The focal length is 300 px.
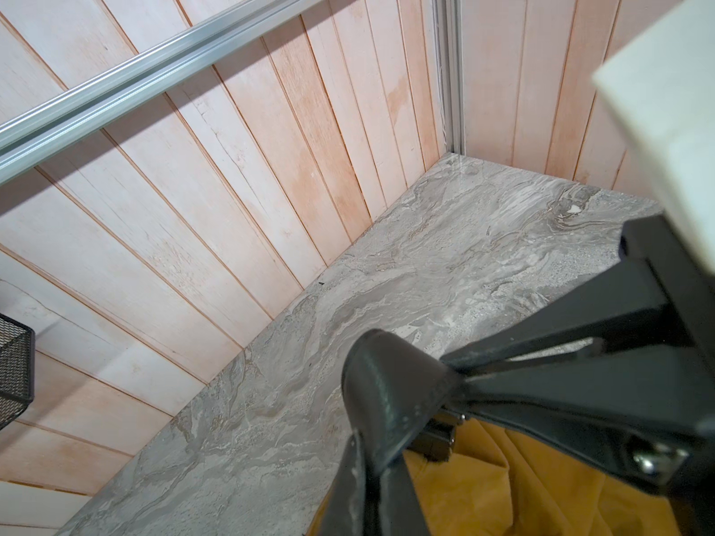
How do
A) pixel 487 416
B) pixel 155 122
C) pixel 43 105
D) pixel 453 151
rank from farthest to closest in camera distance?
1. pixel 453 151
2. pixel 155 122
3. pixel 43 105
4. pixel 487 416

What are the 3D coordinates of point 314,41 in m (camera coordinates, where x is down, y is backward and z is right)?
(-0.297, -0.430, -0.059)

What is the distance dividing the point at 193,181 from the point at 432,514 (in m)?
0.43

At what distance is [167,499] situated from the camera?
1.378 feet

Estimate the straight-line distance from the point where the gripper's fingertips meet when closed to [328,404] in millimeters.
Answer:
359

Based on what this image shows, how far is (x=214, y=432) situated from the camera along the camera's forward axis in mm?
458

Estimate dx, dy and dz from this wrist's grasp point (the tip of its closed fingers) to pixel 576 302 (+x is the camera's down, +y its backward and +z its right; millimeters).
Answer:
(-42, -2, 68)

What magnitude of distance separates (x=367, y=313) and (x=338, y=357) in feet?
0.27

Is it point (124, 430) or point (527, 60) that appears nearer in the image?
point (124, 430)

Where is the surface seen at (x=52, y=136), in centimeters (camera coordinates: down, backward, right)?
(-10.8, -27.9, -26.7)

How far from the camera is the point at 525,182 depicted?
567 mm

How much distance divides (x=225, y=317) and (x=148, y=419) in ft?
0.57

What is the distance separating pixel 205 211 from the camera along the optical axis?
418 millimetres

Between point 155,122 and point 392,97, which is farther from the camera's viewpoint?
point 392,97

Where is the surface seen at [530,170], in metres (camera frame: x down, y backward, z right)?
(-0.191, -0.617, 0.365)

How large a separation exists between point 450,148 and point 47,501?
2.880 ft

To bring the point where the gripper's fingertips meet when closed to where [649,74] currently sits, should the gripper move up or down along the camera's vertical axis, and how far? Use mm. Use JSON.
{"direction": "up", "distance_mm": 86}

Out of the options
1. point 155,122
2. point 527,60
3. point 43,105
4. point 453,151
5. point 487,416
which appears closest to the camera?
point 487,416

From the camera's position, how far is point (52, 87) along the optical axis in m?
0.29

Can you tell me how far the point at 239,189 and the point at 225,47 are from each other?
0.517 ft

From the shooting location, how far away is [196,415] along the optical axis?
48.4cm

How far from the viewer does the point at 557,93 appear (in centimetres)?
50.3

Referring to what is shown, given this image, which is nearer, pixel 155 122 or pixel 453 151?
pixel 155 122

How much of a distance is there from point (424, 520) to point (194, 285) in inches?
17.94

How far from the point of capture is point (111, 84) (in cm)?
29.6

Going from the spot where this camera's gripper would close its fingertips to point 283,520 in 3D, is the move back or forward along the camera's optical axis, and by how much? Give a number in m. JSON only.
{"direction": "forward", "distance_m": 0.264}

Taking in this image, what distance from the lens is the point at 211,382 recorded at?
51.4 centimetres
